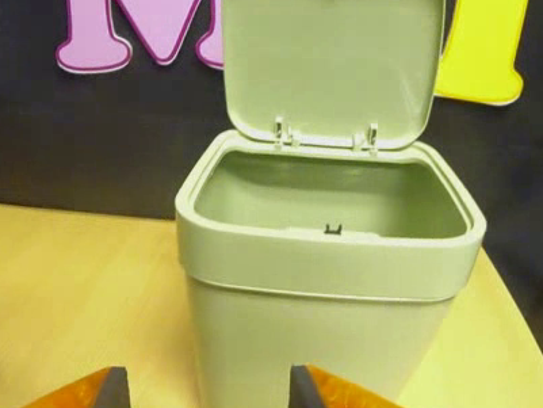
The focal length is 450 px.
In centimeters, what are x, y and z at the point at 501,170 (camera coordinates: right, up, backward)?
(36.5, 5.6, -61.7)

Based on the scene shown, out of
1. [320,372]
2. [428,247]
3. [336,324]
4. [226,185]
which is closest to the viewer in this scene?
[320,372]

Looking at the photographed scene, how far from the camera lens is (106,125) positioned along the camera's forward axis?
1.987ft

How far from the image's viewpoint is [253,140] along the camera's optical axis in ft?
1.340

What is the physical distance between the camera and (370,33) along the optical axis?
339 mm

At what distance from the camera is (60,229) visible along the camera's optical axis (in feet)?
2.301

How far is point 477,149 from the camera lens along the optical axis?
599 millimetres

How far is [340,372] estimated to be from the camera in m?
0.283

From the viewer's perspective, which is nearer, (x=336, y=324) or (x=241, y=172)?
(x=336, y=324)

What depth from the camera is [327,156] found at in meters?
0.403

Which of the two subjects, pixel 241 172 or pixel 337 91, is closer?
pixel 337 91

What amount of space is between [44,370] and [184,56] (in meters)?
0.477

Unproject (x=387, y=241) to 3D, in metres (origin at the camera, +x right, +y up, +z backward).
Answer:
(0.062, -0.023, -0.225)

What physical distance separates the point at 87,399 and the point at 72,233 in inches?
25.24

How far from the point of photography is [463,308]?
55.9cm

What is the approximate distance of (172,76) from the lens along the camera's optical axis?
21.65 inches

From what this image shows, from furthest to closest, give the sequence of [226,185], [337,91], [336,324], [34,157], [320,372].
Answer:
1. [34,157]
2. [226,185]
3. [337,91]
4. [336,324]
5. [320,372]

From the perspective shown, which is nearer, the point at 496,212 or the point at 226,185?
the point at 226,185

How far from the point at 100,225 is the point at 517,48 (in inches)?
29.07

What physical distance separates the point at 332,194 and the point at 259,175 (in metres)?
0.079

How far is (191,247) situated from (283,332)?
86mm

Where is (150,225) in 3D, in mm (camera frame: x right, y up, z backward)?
(-207, -44, -733)

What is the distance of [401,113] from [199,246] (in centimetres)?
24.4
